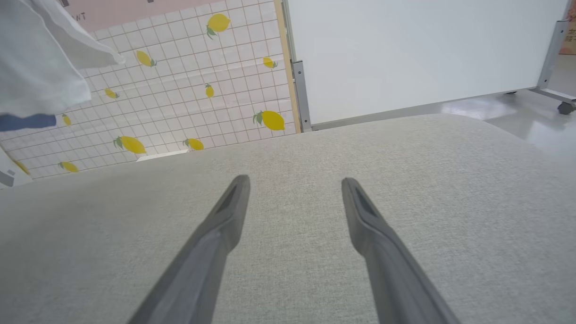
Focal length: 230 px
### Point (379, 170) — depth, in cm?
Point (379, 170) sits about 28.2 cm away.

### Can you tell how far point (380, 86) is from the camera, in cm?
Depth: 102.3 cm.

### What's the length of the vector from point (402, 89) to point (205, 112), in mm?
approx 848 mm

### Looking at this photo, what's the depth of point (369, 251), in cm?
Its depth is about 7.6 cm.

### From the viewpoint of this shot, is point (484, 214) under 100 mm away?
nope

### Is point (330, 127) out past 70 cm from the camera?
yep

